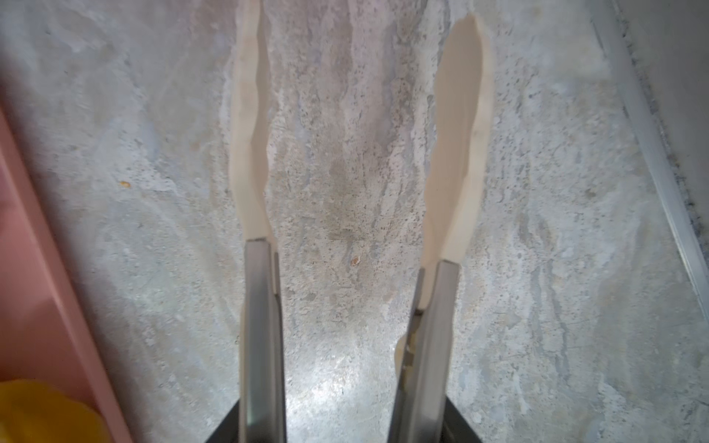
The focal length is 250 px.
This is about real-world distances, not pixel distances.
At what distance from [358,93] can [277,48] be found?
0.051 meters

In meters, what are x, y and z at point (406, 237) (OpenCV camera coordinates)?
(0.038, -0.001, 0.147)

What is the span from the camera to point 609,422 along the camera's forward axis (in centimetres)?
15.4

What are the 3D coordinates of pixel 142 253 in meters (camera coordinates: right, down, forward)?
(-0.118, 0.007, 0.148)

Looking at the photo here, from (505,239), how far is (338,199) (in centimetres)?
10.1

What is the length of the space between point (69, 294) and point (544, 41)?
0.298m

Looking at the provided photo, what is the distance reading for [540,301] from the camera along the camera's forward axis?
0.149 m

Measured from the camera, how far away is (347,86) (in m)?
0.141

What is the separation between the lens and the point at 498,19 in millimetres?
138

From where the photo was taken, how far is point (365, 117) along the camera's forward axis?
142mm

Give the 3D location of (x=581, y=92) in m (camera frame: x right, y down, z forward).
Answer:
(0.135, -0.077, 0.140)

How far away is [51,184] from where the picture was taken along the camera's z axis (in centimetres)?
14.6

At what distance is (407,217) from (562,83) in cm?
11.1

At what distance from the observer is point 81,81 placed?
5.58 inches

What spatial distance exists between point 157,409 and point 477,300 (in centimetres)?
20.7

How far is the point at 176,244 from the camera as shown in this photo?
0.148m

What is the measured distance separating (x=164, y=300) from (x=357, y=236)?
0.121 metres

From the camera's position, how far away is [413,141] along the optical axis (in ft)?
0.468
